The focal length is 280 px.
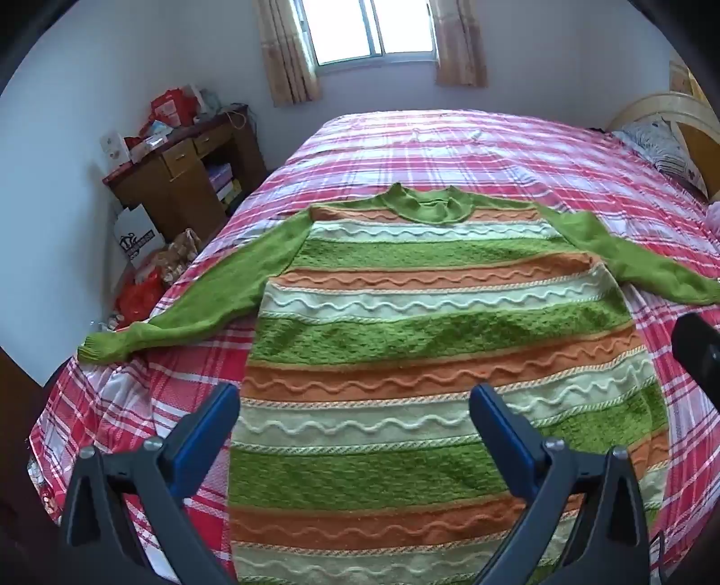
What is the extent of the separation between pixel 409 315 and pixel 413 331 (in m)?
0.024

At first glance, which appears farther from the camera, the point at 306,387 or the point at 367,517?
the point at 306,387

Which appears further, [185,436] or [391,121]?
[391,121]

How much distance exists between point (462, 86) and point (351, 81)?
85.0cm

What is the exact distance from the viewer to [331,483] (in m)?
0.169

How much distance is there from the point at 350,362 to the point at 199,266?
321 millimetres

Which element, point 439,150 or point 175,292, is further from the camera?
point 439,150

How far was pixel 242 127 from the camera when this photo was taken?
1.705 meters

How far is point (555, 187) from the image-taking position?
395 millimetres

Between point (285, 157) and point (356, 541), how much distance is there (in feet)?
8.244

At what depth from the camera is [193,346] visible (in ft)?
0.884

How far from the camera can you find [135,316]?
3.925 ft

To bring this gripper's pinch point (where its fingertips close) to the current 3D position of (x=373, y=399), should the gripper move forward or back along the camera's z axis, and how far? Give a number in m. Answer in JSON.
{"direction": "forward", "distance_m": 0.074}

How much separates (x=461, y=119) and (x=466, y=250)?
0.909 metres

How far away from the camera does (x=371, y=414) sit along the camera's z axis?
0.197 meters

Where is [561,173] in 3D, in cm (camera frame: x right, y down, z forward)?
(47.8, -30.2, 43.7)

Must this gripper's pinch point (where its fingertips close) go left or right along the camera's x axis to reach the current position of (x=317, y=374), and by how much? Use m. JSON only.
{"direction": "left", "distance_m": 0.029}

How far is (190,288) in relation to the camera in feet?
1.107

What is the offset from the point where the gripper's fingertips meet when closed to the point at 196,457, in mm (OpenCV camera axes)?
(-50, 15, -61)

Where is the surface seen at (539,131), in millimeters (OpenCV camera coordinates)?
(729, -678, 718)

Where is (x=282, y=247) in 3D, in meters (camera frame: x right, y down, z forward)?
(-0.090, -0.077, 0.344)

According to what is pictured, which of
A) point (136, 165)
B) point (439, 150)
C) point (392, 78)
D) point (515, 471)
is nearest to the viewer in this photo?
point (515, 471)

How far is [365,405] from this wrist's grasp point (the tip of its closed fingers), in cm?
8.1

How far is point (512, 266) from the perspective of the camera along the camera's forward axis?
0.899 ft

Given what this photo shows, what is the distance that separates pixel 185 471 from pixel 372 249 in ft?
0.990

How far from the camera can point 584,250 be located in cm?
26.3

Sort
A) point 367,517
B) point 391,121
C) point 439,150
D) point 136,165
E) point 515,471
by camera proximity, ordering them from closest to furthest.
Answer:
point 515,471 < point 367,517 < point 439,150 < point 391,121 < point 136,165
